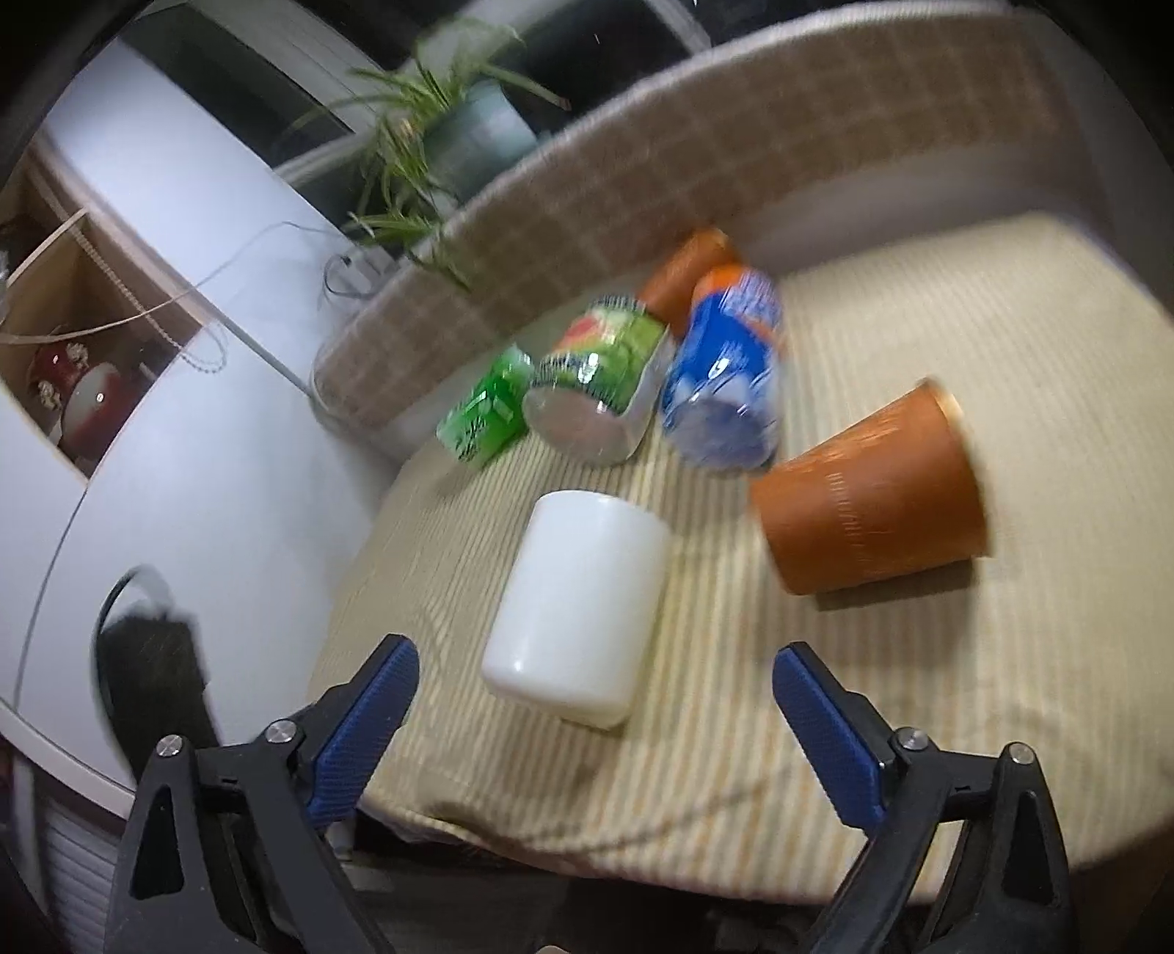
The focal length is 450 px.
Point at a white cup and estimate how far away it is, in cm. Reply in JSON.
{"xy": [577, 614], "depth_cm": 18.4}
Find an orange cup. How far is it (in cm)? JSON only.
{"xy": [886, 498], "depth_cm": 13.0}
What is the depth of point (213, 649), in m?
0.384
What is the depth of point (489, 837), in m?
0.218
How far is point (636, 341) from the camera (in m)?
0.288
